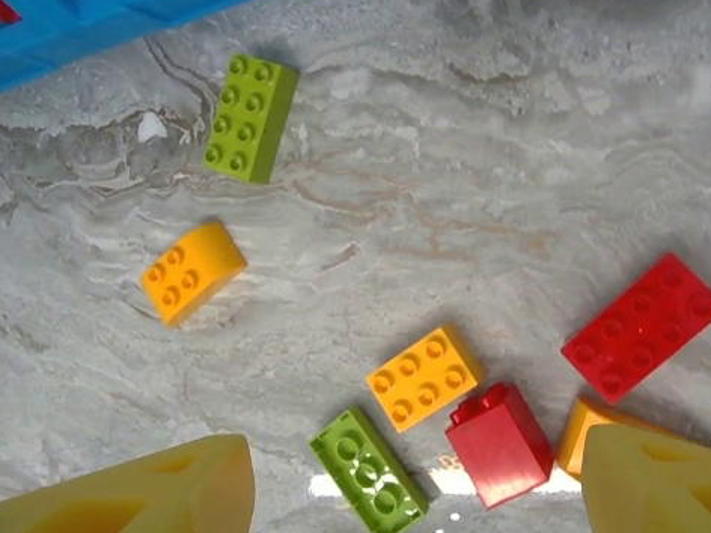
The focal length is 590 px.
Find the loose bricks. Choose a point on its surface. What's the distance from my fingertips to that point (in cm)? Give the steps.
Where the fingertips would meet: at (417, 458), depth: about 9.3 cm
Loose bricks: at (425, 377), depth: about 27.8 cm
Forward = object depth - fingertip depth = 27.8 - 9.3 = 18.5 cm
Right of the fingertips: about 0.6 cm
Down from the fingertips: about 3.1 cm
Total distance = sqrt(forward^2 + right^2 + down^2) = sqrt(18.5^2 + 0.6^2 + 3.1^2) = 18.8 cm
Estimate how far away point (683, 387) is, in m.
0.258
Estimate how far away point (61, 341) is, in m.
0.379
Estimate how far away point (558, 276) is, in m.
0.276
